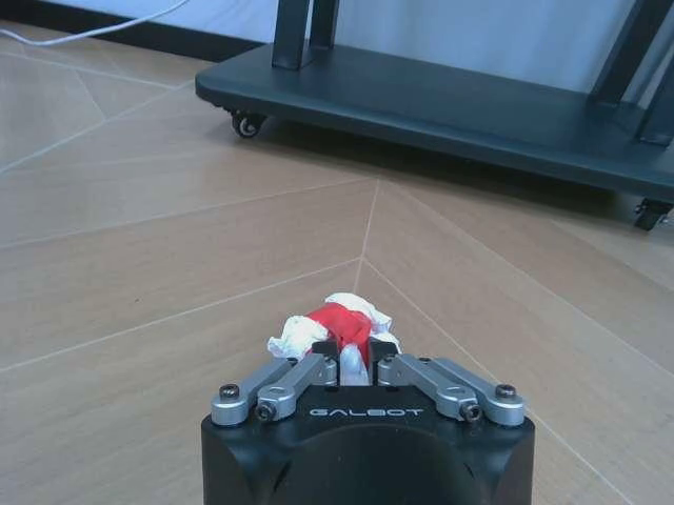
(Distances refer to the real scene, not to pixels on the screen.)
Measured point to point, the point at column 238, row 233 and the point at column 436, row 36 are 0.66 m apart.
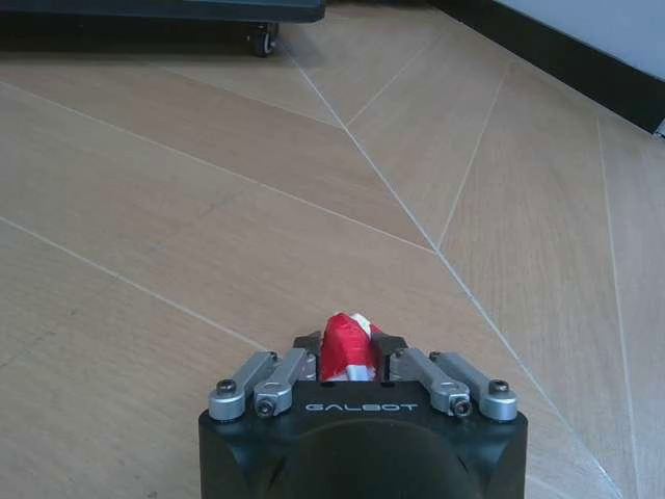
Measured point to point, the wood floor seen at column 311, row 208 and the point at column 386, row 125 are 0.18 m apart.
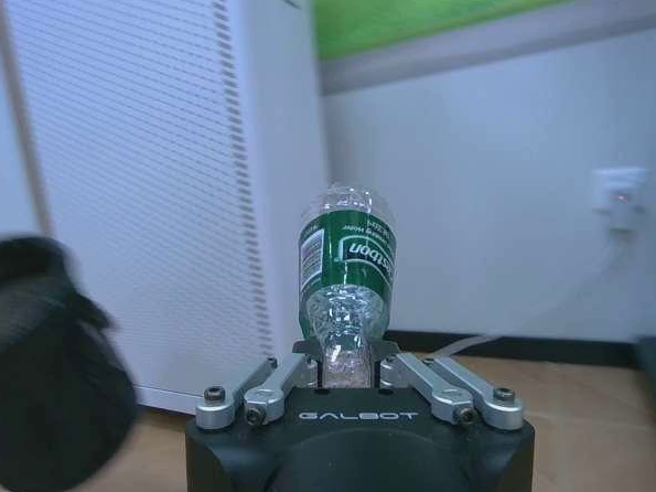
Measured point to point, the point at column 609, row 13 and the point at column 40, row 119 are 1.14 m apart.
